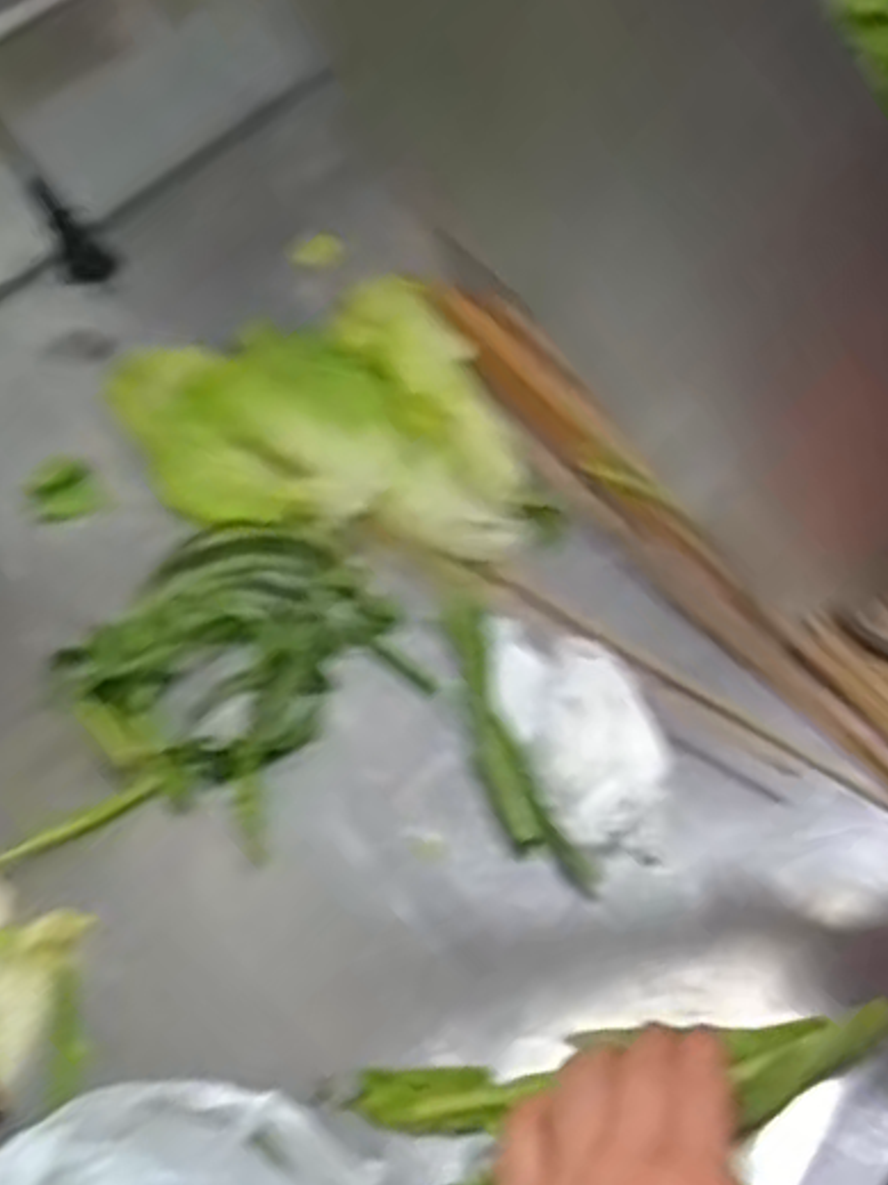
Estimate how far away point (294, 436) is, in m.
0.604
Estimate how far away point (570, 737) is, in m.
0.525
